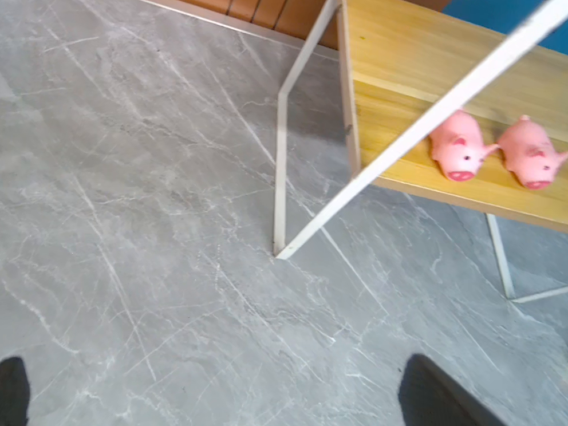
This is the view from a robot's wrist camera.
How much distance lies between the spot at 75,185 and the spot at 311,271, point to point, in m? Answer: Approx. 0.249 m
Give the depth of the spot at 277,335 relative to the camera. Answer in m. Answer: Approx. 0.376 m
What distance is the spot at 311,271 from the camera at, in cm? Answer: Approx. 41.5 cm
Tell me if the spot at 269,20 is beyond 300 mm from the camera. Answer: Yes
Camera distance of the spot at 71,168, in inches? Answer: Approx. 13.6 in
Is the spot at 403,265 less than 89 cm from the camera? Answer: Yes
